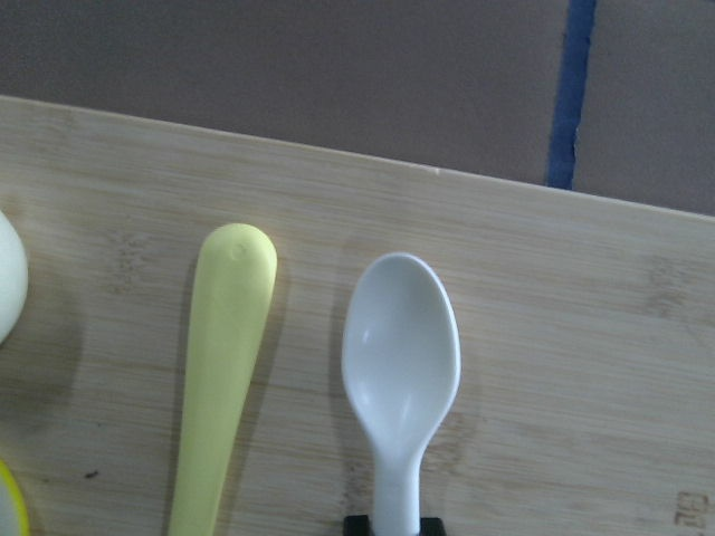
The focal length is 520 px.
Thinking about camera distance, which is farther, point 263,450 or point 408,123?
point 408,123

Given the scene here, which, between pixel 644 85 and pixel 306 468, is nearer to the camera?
pixel 306 468

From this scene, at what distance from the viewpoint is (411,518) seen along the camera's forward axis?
139 mm

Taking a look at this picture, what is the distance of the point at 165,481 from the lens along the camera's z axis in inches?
5.97

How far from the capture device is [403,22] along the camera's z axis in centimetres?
17.7

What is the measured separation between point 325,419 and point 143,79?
0.408 feet

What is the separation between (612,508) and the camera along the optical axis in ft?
0.521

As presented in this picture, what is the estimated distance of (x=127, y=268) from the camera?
155 millimetres

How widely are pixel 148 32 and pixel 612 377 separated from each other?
18.6cm

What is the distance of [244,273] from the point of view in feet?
0.489

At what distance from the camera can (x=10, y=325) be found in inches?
5.73

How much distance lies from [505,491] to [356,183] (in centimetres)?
10.4

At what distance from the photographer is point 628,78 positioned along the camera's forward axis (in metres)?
0.179

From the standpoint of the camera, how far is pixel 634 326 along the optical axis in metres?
0.163

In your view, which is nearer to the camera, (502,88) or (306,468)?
(306,468)

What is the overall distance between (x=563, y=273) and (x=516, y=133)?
50 mm

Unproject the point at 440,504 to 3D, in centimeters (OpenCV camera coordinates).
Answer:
(2.5, 7.0, 15.6)

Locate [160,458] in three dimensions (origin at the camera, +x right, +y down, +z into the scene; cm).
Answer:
(-5.8, 5.5, 15.2)

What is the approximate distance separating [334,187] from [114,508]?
11.5 cm

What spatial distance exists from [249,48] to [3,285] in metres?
0.103

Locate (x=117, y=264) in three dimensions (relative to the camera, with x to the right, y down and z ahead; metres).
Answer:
(-0.071, -0.002, 0.155)
